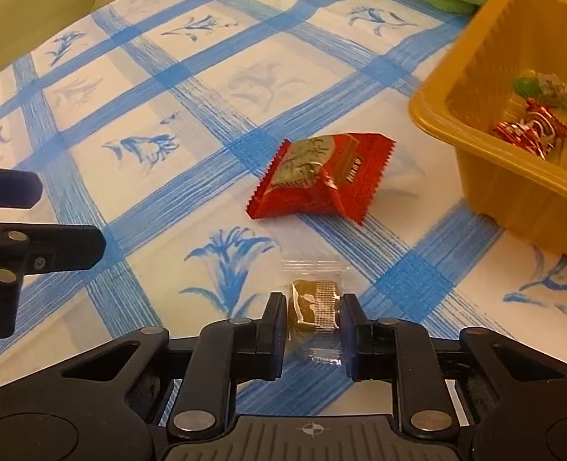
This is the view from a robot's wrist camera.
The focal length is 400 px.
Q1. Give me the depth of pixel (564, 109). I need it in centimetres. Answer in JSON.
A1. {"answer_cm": 22.3}

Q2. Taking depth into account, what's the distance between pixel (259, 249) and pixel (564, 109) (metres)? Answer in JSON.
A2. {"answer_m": 0.226}

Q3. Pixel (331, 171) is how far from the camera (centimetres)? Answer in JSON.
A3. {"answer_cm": 17.3}

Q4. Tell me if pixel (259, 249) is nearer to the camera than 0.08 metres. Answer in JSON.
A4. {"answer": false}

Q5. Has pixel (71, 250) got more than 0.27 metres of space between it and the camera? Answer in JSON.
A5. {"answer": false}

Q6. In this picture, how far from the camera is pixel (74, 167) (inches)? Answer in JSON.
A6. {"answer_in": 9.9}

